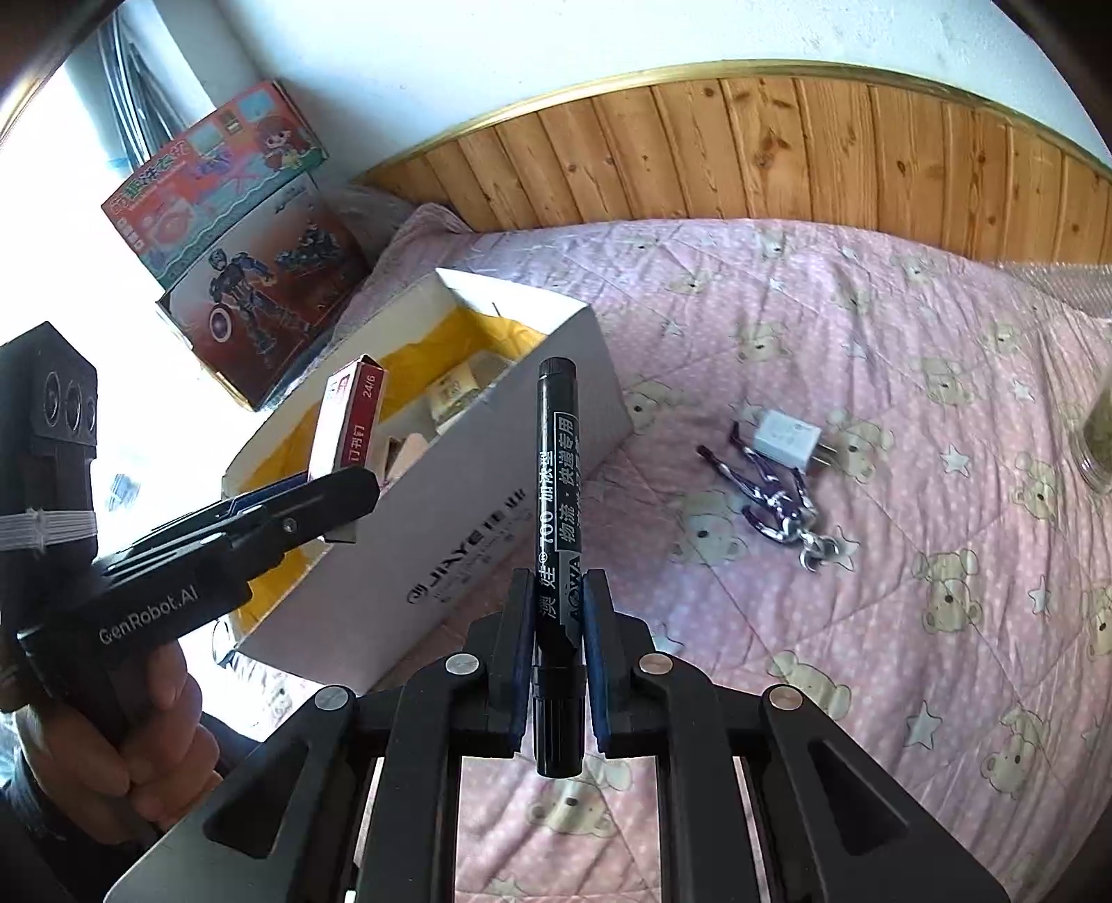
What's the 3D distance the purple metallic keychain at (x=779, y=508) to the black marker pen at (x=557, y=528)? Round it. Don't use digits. seven inches
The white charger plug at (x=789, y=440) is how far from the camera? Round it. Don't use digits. ten inches
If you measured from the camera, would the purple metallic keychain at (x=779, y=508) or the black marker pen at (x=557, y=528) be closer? the black marker pen
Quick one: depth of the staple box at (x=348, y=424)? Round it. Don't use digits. six inches
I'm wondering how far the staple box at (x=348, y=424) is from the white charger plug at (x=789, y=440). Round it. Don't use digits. ten inches
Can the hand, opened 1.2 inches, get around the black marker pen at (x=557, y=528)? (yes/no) yes
